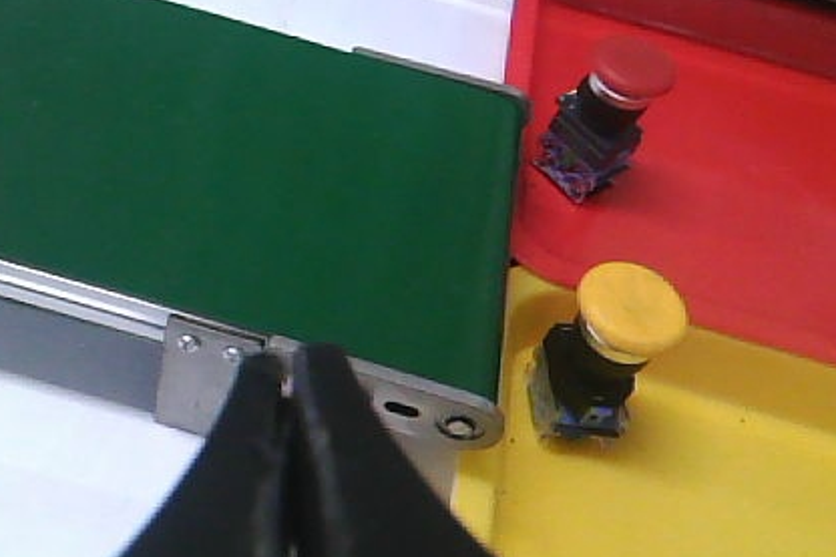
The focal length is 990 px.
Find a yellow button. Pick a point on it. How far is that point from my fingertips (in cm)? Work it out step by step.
Where the fingertips would meet: pixel (312, 429), depth ~ 11.7 cm
Yellow button: pixel (630, 306), depth ~ 34.3 cm
Ahead = object depth - fingertip depth = 34.3 - 11.7 = 22.6 cm
Right of the fingertips ~ 11.5 cm
Down from the fingertips ~ 1.9 cm
Straight-line distance = sqrt(ahead**2 + right**2 + down**2) = sqrt(22.6**2 + 11.5**2 + 1.9**2) = 25.4 cm
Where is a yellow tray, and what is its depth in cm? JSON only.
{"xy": [756, 523], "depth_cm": 37.7}
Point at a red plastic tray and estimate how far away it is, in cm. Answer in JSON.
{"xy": [778, 192], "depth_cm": 50.3}
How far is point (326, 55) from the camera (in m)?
0.42
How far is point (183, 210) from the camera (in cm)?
35.1
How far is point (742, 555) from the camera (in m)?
0.37
